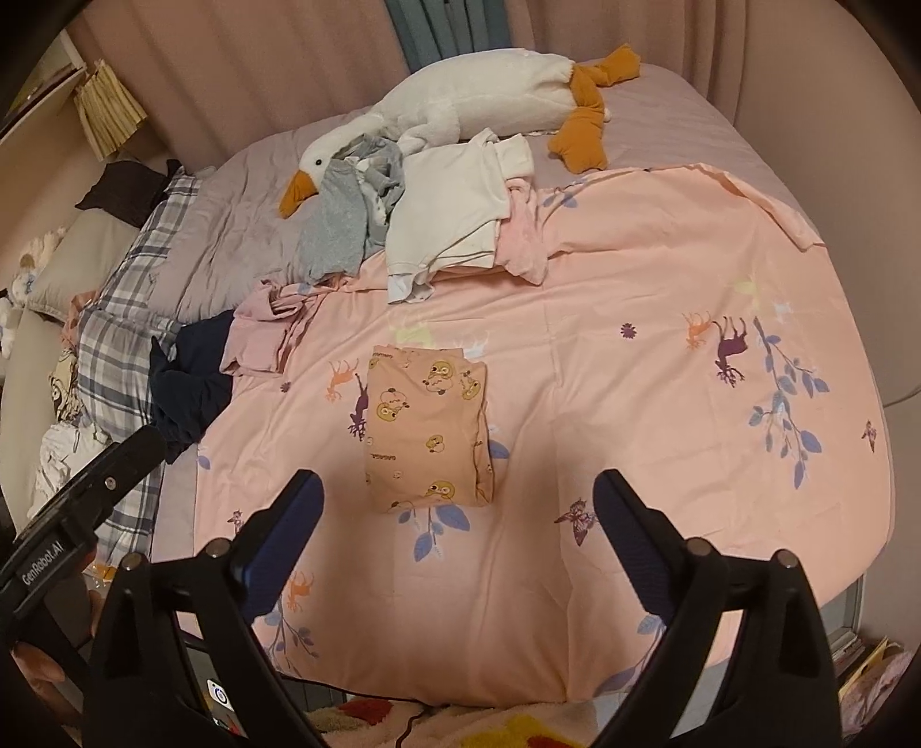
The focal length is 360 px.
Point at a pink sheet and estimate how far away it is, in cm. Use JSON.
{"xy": [685, 346], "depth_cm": 49.0}
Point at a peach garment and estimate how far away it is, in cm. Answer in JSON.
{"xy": [426, 453], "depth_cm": 49.6}
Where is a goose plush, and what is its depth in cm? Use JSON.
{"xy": [510, 92], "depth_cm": 59.6}
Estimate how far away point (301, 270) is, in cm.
69.2
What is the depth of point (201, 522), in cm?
57.2
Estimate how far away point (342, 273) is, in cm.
66.0
